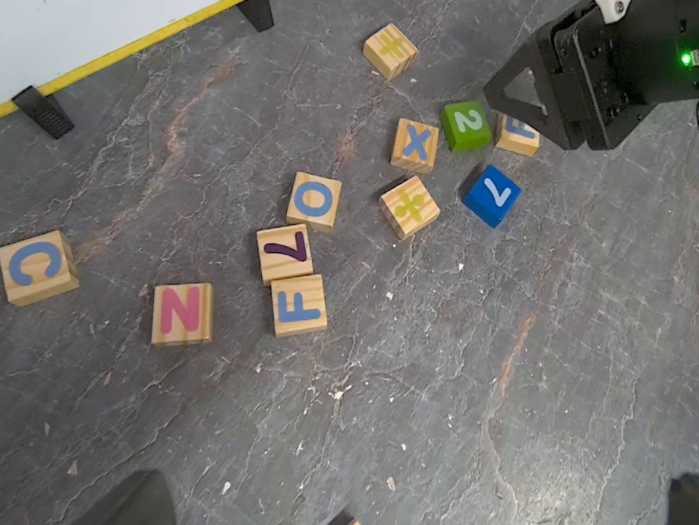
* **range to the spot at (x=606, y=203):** 15 in
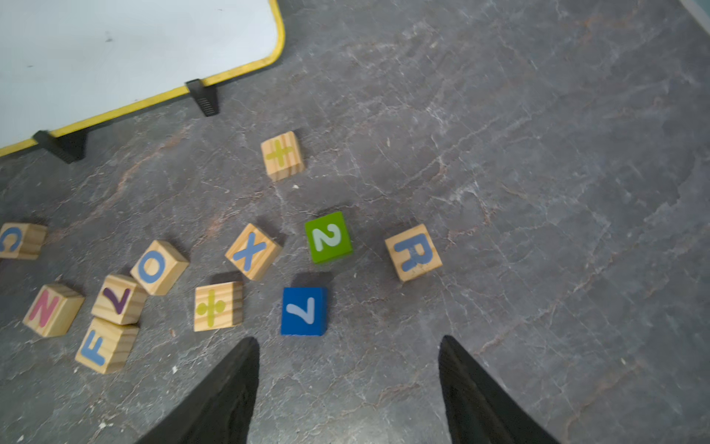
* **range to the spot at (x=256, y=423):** 7 in
